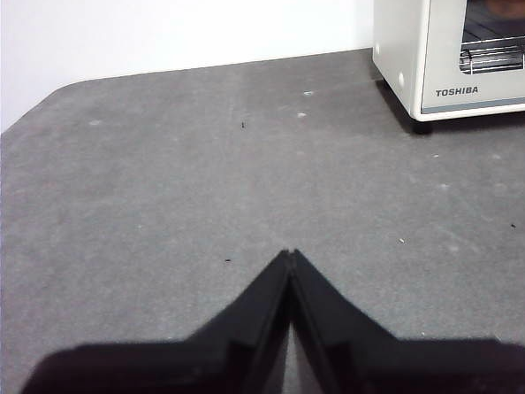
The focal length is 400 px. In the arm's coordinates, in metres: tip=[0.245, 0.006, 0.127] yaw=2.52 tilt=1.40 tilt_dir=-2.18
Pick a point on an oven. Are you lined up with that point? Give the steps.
Oven: at (469, 41)
Going straight down, the gripper lands: below the image
Gap right in the image ≈ 0.163 m
Gap up in the image ≈ 0.289 m
Image right, in the arm's axes = (cos(yaw), sin(yaw)) = (cos(2.52), sin(2.52)) = (-0.813, 0.582)
Image up, in the arm's axes = (-sin(yaw), cos(yaw)) = (-0.582, -0.813)
Move = gap right × image right + gap up × image up = 0.163 × (-0.813, 0.582) + 0.289 × (-0.582, -0.813) = (-0.301, -0.140) m
Target = tip + move = (0.245, 0.006) + (-0.301, -0.140) = (-0.056, -0.134) m
Length of the move = √((-0.301)² + (-0.140)²) = 0.332 m
Lined up (within 0.02 m)? 0.332 ≥ 0.02, so no
